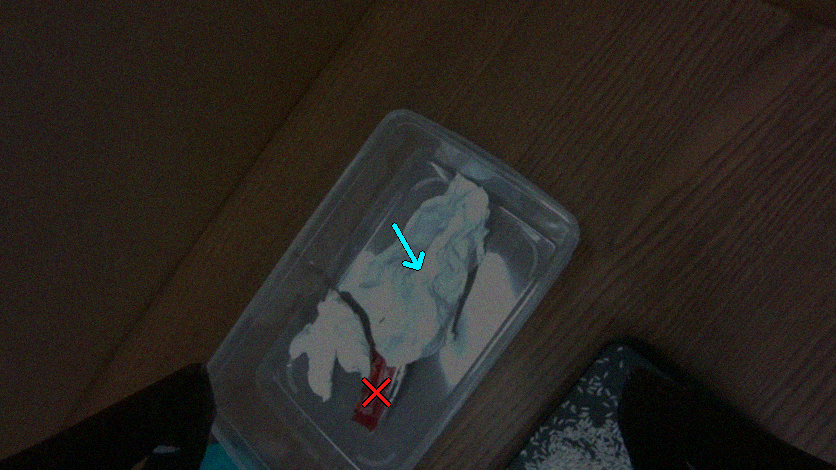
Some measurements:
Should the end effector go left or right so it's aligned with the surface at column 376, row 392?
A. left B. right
A
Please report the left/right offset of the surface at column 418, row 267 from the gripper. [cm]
0.2 cm right
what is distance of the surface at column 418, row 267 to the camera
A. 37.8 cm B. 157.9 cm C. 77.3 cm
A
